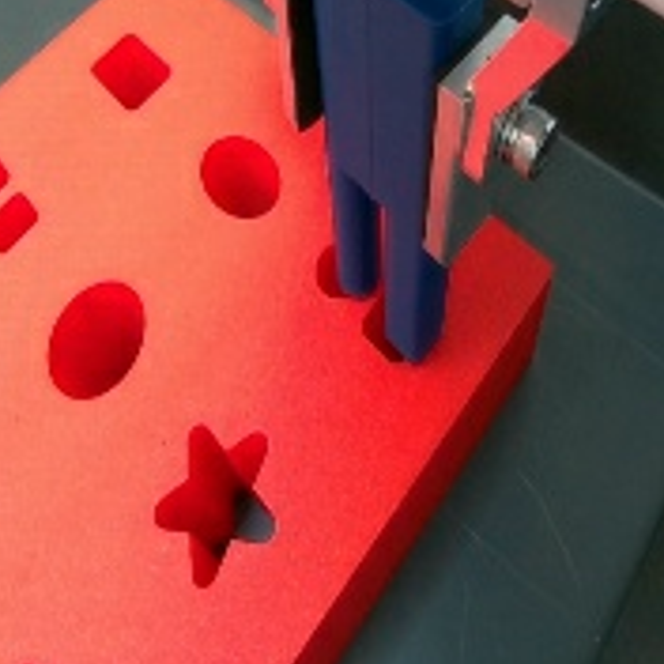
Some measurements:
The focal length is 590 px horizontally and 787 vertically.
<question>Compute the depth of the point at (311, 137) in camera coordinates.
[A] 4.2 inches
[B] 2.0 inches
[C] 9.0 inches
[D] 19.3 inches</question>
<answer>[C] 9.0 inches</answer>
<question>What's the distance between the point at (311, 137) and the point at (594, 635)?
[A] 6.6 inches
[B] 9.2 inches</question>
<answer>[A] 6.6 inches</answer>
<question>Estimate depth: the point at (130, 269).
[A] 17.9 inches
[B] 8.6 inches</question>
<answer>[B] 8.6 inches</answer>
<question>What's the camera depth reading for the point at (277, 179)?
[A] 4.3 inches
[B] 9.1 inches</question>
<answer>[B] 9.1 inches</answer>
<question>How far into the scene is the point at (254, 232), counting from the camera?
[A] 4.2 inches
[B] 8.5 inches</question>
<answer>[B] 8.5 inches</answer>
